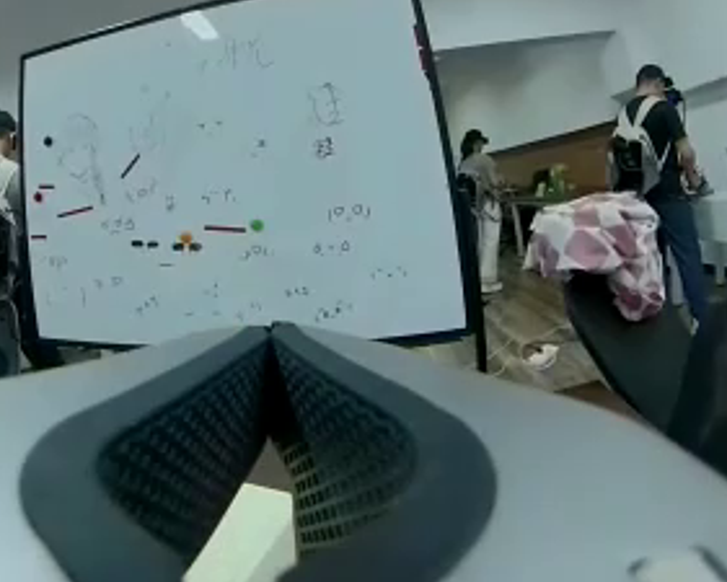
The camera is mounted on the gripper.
Estimate how far from the lens pixel column 627, row 247 is.
a) 31.7 inches
b) 18.8 inches
a
Estimate the true distance between pixel column 122, row 337 and pixel column 280, row 166.
a) 9.2 inches
b) 25.1 inches
c) 5.6 inches
d) 15.2 inches
b
Is pixel column 549, row 358 less than 180 inches from the camera?
a) Yes
b) No
a
dist pixel column 627, row 247 to pixel column 583, row 112?
a) 52.7 inches
b) 87.2 inches
c) 144.4 inches
c
Which is nearer to the camera, would you say: pixel column 583, row 112 or pixel column 446, row 55?
a) pixel column 446, row 55
b) pixel column 583, row 112
a
Roughly how much farther back than pixel column 386, row 11 is pixel column 122, row 337?
a) 14.4 inches
b) 2.2 inches
c) 7.7 inches
d) 4.1 inches
c
Pixel column 280, row 166 — depth?
a) 58.0 inches
b) 34.3 inches
b
What distance is there between pixel column 446, row 55 and pixel column 549, row 358?
a) 94.7 inches
b) 201.4 inches
a
